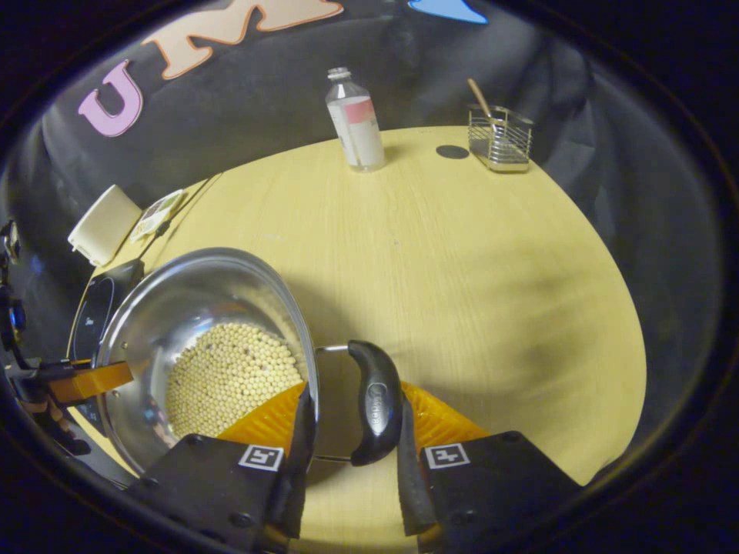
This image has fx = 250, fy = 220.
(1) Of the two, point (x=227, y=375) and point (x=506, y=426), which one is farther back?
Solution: point (x=227, y=375)
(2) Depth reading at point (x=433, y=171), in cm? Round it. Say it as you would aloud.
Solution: thirty-one centimetres
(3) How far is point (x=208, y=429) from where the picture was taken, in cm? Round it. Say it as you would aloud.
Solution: fifteen centimetres
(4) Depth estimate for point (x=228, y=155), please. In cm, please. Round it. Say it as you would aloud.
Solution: forty-four centimetres
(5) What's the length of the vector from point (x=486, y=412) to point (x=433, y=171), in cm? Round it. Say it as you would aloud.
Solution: thirty-three centimetres
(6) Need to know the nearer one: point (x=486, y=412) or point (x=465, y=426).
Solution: point (x=465, y=426)
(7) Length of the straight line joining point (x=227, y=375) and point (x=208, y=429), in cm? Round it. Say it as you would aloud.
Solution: seven centimetres
